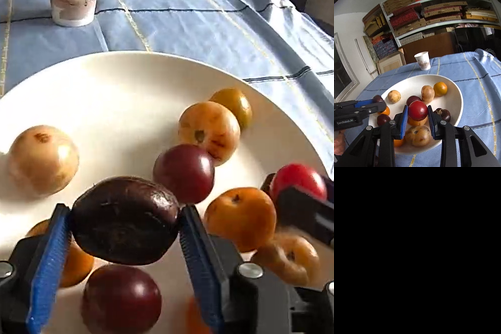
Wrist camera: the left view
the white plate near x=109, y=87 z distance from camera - 26 cm
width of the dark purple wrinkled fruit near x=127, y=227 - 4 cm
